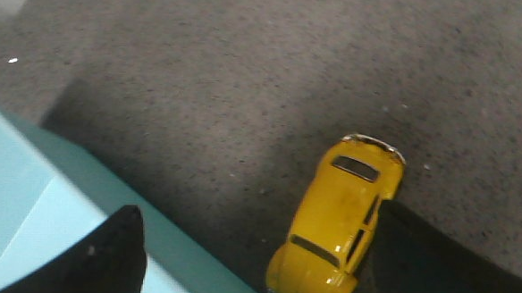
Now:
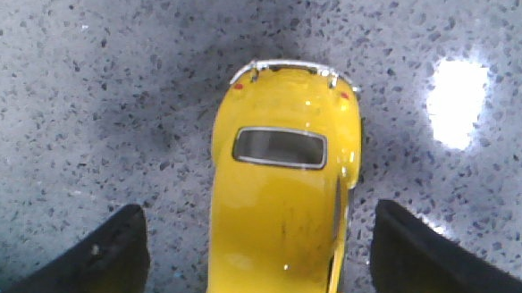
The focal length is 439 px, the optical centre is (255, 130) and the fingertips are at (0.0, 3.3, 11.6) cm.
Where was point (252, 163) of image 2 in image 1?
[339, 168]
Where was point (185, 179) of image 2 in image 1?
[293, 186]
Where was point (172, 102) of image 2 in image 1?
[304, 144]
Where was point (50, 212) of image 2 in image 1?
[212, 180]
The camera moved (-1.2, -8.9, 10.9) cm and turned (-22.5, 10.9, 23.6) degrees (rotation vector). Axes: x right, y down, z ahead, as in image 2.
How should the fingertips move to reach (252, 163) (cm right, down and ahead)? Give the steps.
In image 1: (339, 168)
Lens distortion: small
Without the rotation = (339, 168) rotated by (22.5, -10.9, -23.6) degrees = (230, -25)
Disparity in y = -25 - 163 = -188 px
Pixels from centre = -25 - 130 = -155 px
Depth = (focal length · move down - pixels from centre · move ahead) / disparity = (439 · (-8.9) - (-155) · 10.9) / (-188) = (-3907.1 - (-1689.5)) / (-188) = -2217.6 / (-188) = 11.8 cm
Right of the camera = (x - centre x) · depth / focal length = (252 - 255) · 11.8 / 439 = -0.1 cm
Down from the camera = (y - centre y) · depth / focal length = (163 - 130) · 11.8 / 439 = 0.9 cm
From the fingertips = (right, down, depth) - fingertips = (-0.1, 0.9, 11.8) - (0.0, 3.3, 11.6) = (-0.1, -2.4, 0.2) cm
Between the fingers? no
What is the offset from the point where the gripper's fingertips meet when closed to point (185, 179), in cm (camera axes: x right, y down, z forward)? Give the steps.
In image 1: (293, 186)
Lens distortion: small
Without the rotation = (293, 186) rotated by (22.5, -10.9, -23.6) degrees = (194, 12)
Disparity in y = 12 - 179 = -167 px
Pixels from centre = 12 - 130 = -118 px
Depth = (focal length · move down - pixels from centre · move ahead) / disparity = (439 · (-8.9) - (-118) · 10.9) / (-167) = (-3907.1 - (-1286.2)) / (-167) = -2620.9 / (-167) = 15.7 cm
Right of the camera = (x - centre x) · depth / focal length = (185 - 255) · 15.7 / 439 = -2.5 cm
Down from the camera = (y - centre y) · depth / focal length = (179 - 130) · 15.7 / 439 = 1.8 cm
From the fingertips = (right, down, depth) - fingertips = (-2.5, 1.8, 15.7) - (0.0, 3.3, 11.6) = (-2.5, -1.5, 4.1) cm
Between the fingers? no
